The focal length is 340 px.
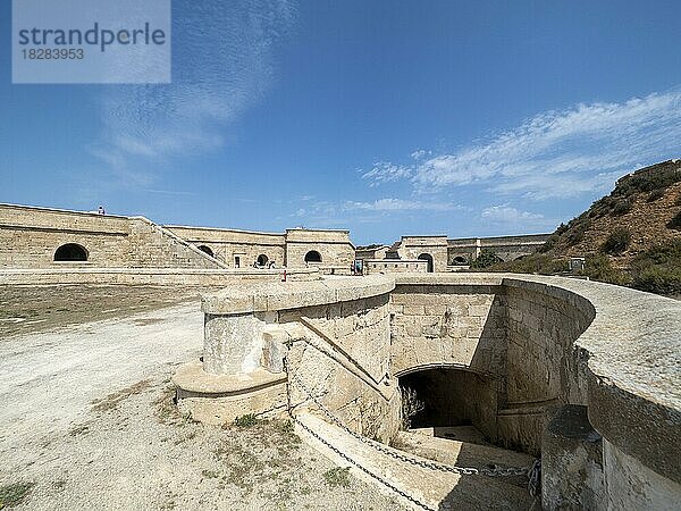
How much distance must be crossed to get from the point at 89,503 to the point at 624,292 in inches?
195

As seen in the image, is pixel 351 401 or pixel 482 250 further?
pixel 482 250

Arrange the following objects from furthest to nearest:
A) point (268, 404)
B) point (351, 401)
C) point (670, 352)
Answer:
point (351, 401), point (268, 404), point (670, 352)

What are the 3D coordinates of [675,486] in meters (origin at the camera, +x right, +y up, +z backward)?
(0.99, -0.68, -1.00)

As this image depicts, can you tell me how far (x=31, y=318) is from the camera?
751cm

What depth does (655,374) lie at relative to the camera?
1.23 meters

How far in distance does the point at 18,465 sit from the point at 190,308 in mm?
7018

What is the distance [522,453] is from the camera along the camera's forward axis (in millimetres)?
5887

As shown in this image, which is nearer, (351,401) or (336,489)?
(336,489)

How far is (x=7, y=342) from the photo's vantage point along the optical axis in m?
5.70

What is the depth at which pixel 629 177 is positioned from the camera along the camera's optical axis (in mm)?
22984

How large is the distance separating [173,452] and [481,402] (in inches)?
271

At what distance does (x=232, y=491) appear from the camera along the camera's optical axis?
2.33m

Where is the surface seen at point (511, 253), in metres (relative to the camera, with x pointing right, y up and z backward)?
(15.75, 0.16, -31.38)

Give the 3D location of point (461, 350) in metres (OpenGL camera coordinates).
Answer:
(2.59, -2.03, -7.29)

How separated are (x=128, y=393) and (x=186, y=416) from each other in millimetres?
1109

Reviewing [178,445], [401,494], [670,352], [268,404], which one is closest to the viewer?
[670,352]

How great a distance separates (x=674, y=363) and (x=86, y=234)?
22.3m

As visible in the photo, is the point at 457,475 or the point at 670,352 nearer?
the point at 670,352

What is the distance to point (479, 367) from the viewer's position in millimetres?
7238

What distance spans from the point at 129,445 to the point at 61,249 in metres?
22.6

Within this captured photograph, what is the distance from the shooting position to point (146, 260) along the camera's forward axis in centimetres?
1850

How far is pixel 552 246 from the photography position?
70.3 ft
